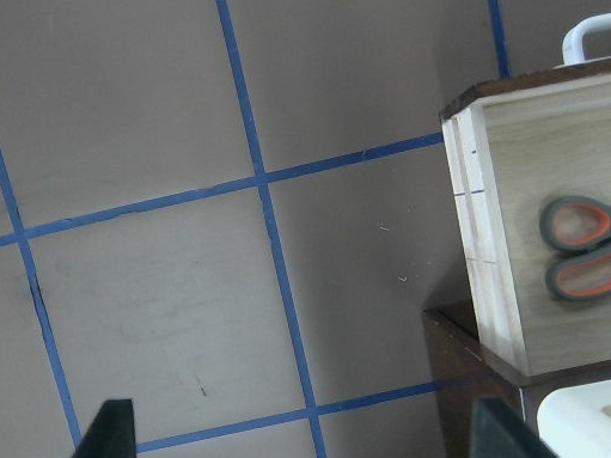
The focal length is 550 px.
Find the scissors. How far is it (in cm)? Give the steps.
Pixel: (592, 231)
Edge pixels: (587, 197), (587, 300)
Span in the image = 300 − 197 = 103 px
True span ≈ 7.5 cm
Distance from the camera = focal length × true span / span in the image = 550 × 7.5 / 103 = 40.0 cm
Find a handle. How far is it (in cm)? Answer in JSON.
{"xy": [594, 274], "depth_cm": 40.7}
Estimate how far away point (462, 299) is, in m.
0.536
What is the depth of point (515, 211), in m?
0.405
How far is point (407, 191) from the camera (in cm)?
52.9
